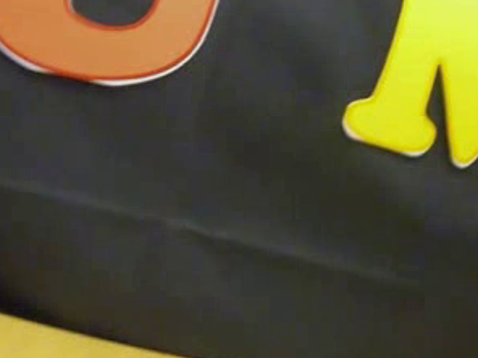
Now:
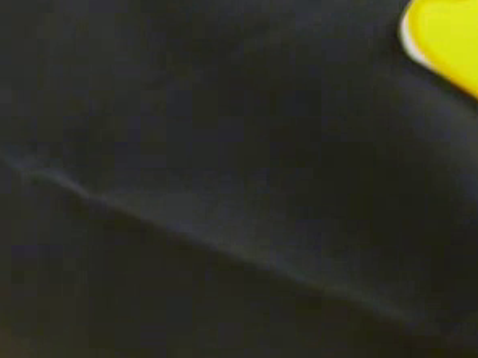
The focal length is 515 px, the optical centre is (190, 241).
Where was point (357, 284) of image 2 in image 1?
[355, 262]
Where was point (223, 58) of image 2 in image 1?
[261, 158]
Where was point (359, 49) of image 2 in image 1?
[328, 139]
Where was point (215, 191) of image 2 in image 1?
[269, 222]
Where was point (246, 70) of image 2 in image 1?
[272, 161]
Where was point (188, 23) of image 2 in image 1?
[241, 143]
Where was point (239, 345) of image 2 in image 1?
[299, 308]
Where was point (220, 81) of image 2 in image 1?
[261, 169]
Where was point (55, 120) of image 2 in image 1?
[186, 198]
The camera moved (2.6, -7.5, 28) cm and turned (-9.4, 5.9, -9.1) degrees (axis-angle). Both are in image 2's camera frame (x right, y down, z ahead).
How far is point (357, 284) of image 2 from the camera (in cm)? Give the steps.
In image 1: (355, 262)
Lens distortion: too large to triangulate
Depth by eye ~ 32.0 cm
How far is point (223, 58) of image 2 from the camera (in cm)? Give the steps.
In image 1: (261, 158)
Lens distortion: too large to triangulate
Depth by eye ~ 24.9 cm
